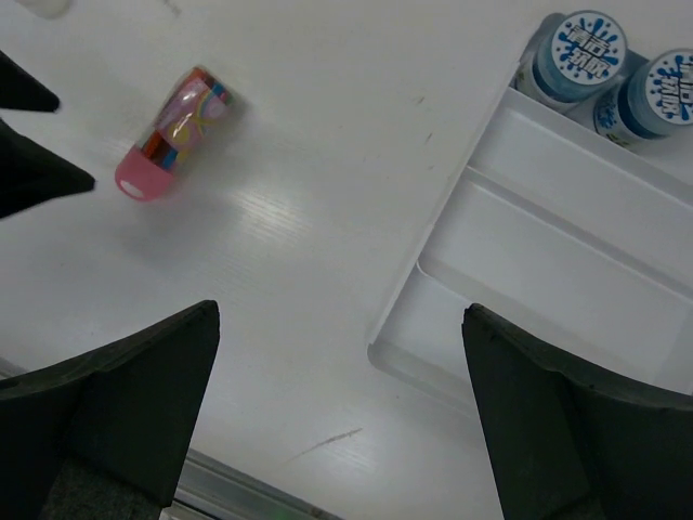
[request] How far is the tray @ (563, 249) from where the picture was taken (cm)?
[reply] 40.3 cm
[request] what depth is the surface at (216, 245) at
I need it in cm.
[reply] 40.9 cm
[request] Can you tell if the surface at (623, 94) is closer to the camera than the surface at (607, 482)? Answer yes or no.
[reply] no
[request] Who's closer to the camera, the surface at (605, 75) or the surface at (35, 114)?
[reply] the surface at (605, 75)
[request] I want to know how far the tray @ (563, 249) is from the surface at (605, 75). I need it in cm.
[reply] 15.4 cm
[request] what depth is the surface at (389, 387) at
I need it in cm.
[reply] 40.6 cm
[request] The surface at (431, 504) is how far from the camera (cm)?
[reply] 40.5 cm
